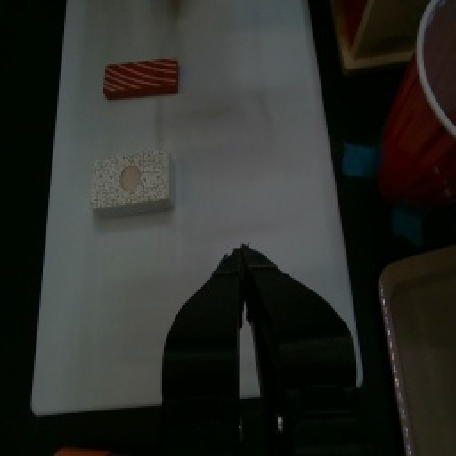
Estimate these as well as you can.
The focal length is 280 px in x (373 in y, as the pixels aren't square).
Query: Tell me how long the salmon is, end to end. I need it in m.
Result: About 0.074m
